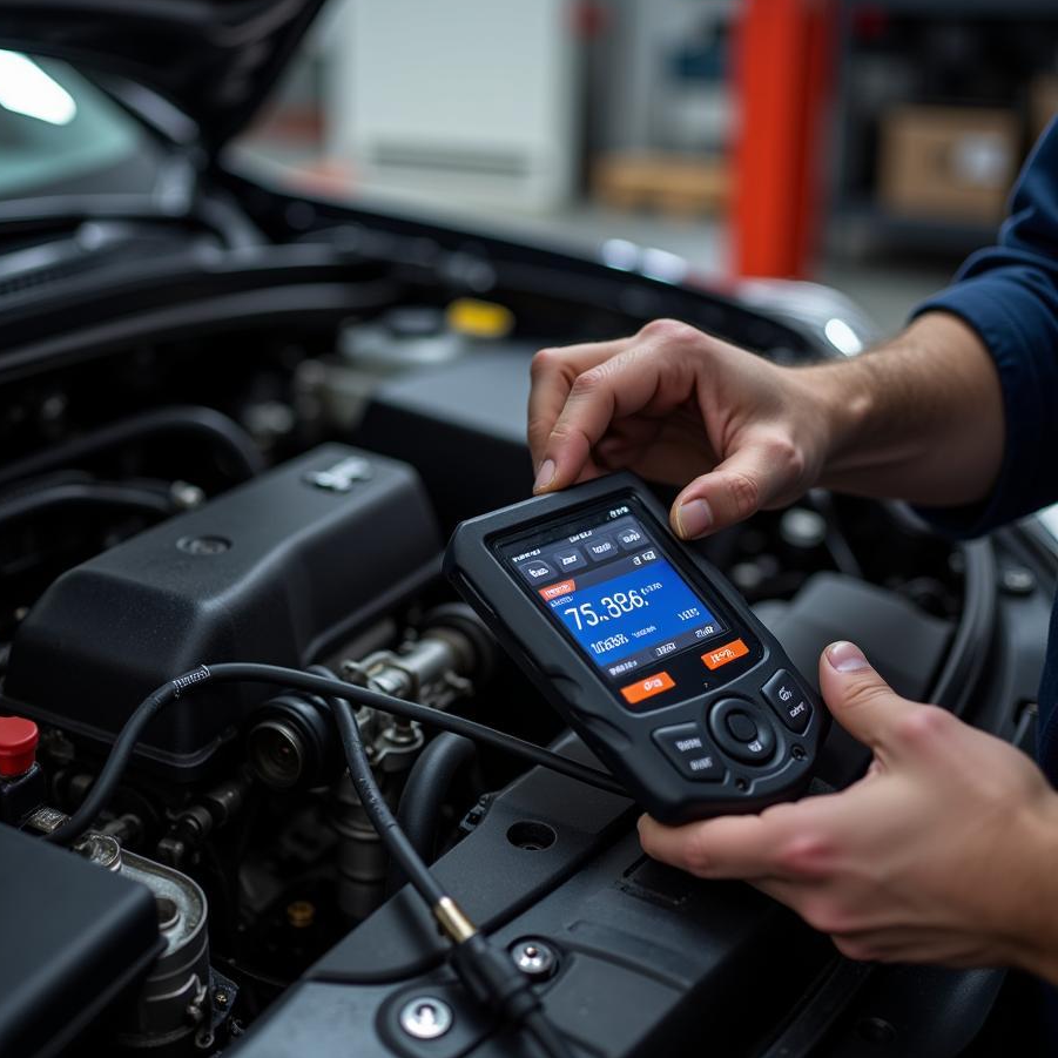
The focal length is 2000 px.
### How far is the red battery terminal cap near 2,745 away from the black engine cover near 223,600? Use meters.
About 0.21m

### i need the depth for the red battery terminal cap near 2,745
Use meters.
About 1.30m

### Estimate the camera's range to the black engine cover near 223,600. Use meters.
About 1.43m

